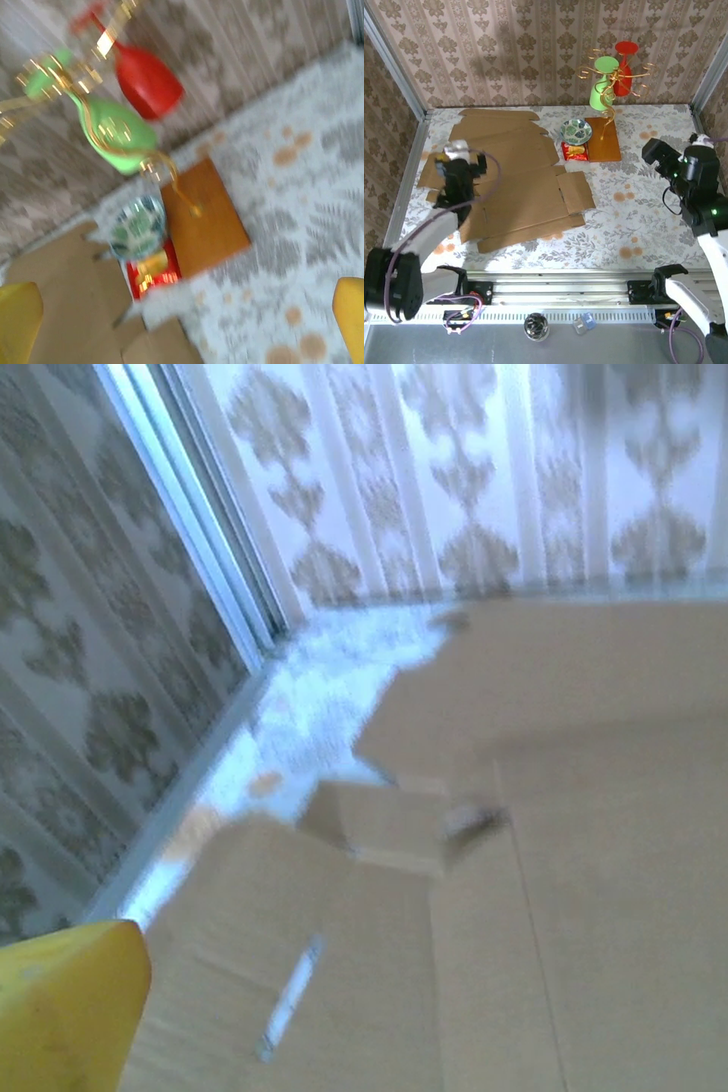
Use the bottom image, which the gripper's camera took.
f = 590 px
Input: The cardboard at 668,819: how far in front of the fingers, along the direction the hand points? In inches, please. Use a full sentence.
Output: Depth-wise, along the approach, the cardboard at 668,819 lies in front of the fingers by 7.0 inches.
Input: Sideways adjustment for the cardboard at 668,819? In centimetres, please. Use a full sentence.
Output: Laterally, the cardboard at 668,819 lies away from the gripper tips by 11.8 centimetres to the right.
